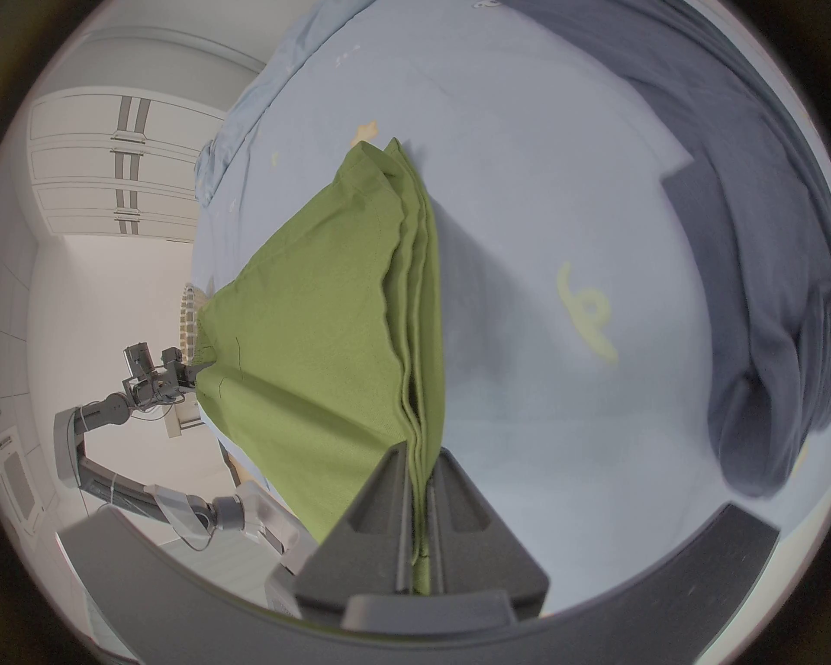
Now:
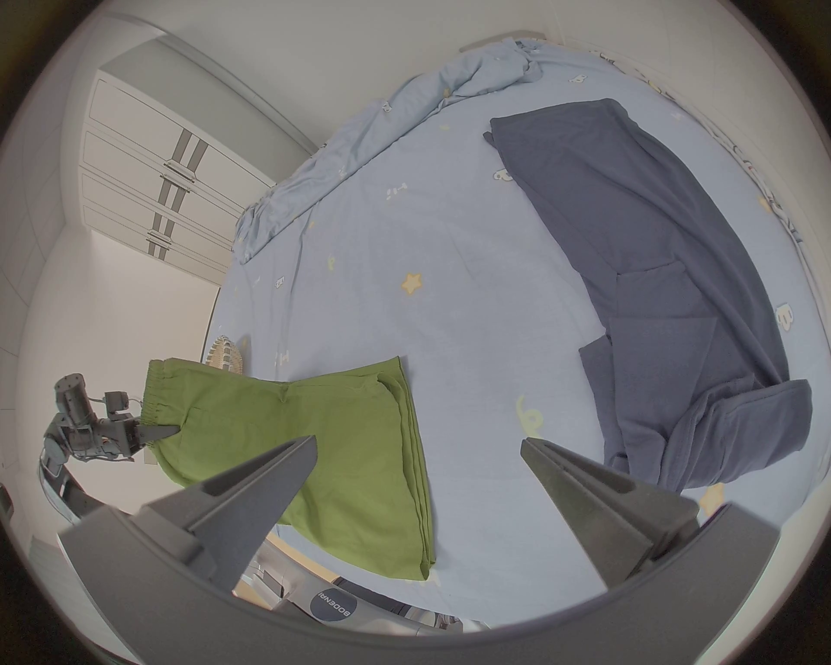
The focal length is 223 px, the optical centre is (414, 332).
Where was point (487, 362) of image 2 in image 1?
[493, 207]
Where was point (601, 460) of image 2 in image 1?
[706, 390]
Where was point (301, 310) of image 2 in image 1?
[249, 224]
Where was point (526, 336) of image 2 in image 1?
[559, 157]
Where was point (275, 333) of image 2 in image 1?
[230, 261]
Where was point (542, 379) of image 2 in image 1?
[604, 229]
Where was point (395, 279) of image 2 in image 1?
[342, 138]
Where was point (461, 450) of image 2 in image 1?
[456, 376]
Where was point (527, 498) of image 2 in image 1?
[577, 460]
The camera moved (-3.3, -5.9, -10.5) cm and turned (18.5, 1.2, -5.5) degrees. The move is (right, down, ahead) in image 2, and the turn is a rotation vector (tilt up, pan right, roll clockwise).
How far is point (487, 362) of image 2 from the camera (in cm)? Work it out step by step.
In image 1: (493, 207)
Lens distortion: too large to triangulate
Estimated depth ≈ 23.5 cm
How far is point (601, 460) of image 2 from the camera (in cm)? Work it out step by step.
In image 1: (706, 390)
Lens distortion: too large to triangulate
Estimated depth ≈ 14.9 cm
